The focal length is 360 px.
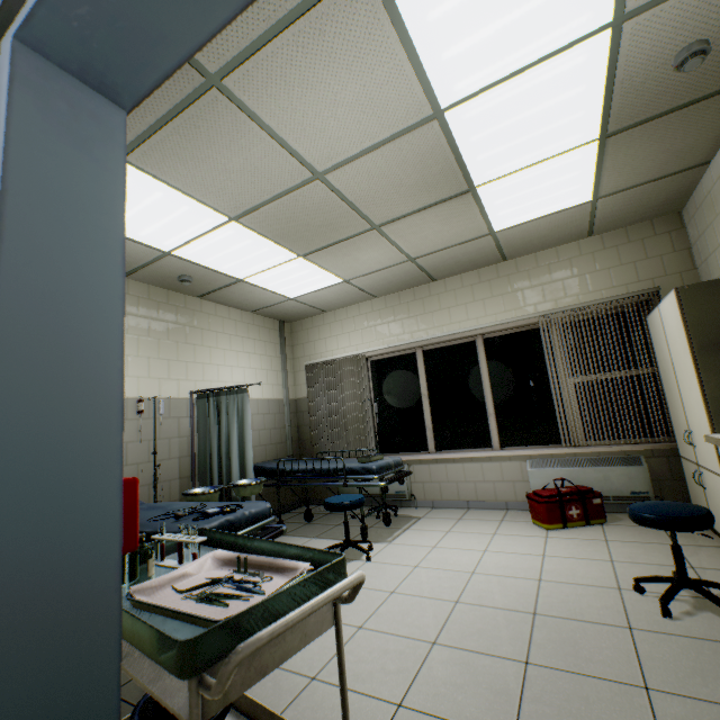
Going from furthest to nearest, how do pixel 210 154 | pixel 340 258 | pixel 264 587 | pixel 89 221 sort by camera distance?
pixel 340 258 → pixel 210 154 → pixel 264 587 → pixel 89 221

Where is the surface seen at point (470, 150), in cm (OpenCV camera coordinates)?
(86, -163, 279)

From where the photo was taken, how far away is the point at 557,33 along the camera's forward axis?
6.48 feet

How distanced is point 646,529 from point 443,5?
452cm

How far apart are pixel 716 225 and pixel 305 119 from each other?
3.86 meters

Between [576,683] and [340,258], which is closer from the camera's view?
[576,683]

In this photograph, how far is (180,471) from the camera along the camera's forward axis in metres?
4.50

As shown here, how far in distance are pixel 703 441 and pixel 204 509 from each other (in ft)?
12.9

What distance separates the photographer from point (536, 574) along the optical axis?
283 cm

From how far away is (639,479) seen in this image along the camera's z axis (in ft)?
12.9

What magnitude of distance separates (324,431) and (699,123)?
217 inches

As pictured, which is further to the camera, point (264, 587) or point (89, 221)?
point (264, 587)

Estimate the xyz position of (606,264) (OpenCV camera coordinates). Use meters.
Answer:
(3.03, -1.16, 4.41)

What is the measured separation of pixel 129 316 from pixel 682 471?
6466mm

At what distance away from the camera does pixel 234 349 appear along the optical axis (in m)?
5.59

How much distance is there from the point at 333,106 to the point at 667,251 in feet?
13.6

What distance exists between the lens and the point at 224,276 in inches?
179

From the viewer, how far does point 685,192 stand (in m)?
3.72

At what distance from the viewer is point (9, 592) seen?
21.0 inches

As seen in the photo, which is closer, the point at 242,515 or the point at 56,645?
the point at 56,645

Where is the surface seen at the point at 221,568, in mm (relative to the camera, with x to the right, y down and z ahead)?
(-494, 742, 1280)

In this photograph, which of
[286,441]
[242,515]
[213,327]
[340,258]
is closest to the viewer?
[242,515]

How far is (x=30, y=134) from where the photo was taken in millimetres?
658
